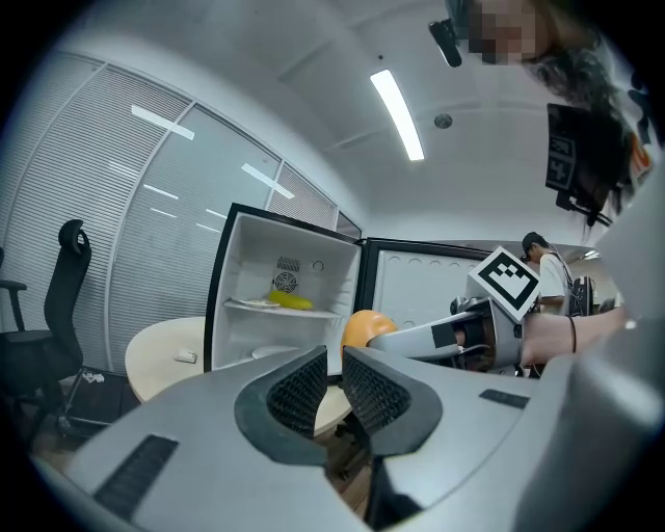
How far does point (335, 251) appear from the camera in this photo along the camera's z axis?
1.873ft

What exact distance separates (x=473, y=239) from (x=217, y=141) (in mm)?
3458

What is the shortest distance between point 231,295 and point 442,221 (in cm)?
299.3

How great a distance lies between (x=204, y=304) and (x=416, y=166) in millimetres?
3689

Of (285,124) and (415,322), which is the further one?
(285,124)

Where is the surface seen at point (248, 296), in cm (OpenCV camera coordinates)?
(-30.8, 10.7, 52.3)

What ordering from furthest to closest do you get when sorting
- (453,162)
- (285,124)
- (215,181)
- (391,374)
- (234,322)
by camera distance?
(453,162), (285,124), (215,181), (234,322), (391,374)

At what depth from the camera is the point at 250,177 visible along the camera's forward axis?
1.31 metres

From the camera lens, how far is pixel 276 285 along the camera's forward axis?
56.5cm

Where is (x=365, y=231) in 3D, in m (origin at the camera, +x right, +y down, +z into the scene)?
(0.647, -0.744, 3.163)

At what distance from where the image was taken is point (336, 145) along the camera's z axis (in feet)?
7.10

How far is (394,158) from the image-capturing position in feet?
7.93

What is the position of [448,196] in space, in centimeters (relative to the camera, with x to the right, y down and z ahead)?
(200.7, -123.6, 226.4)

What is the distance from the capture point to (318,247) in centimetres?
54.7

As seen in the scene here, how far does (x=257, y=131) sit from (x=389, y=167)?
2396 mm

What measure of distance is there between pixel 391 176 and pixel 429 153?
0.89 meters

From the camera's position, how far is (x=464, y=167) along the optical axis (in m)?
2.06

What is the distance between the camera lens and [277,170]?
60.35 inches

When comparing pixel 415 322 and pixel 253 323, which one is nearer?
pixel 415 322

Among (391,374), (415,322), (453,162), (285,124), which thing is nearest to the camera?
(391,374)

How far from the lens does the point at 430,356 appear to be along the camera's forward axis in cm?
10.6

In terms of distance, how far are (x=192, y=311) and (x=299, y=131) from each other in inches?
95.31

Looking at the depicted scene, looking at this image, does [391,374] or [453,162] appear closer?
[391,374]
